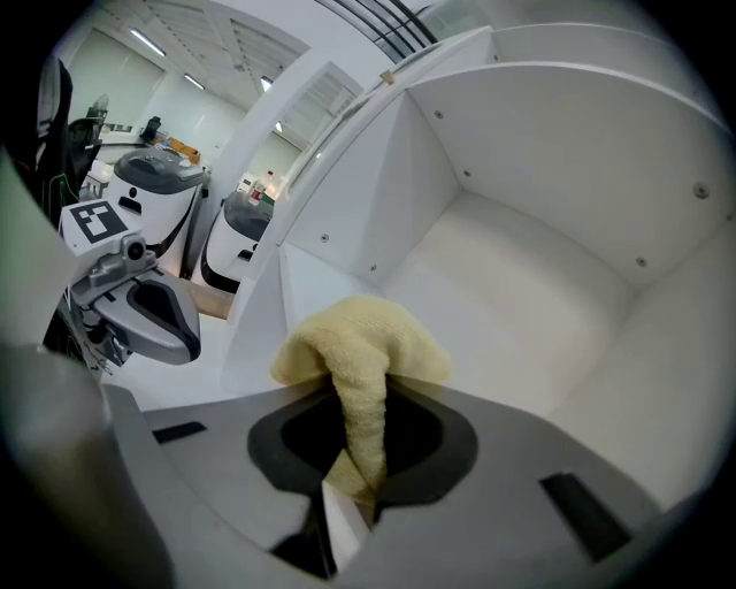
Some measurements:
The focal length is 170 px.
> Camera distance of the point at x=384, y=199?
~27.7 centimetres
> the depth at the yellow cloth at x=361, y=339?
~8.1 centimetres
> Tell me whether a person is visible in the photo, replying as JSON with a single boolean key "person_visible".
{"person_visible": false}
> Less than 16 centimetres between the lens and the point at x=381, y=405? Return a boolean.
true
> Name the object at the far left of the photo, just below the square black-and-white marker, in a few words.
a grey and black robot gripper
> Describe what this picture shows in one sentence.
A fisheye view from a gripper shows a fuzzy pale yellow cloth held in its jaws by a white compartment, with another gripper and white-and-black machines in a bright room on the left.
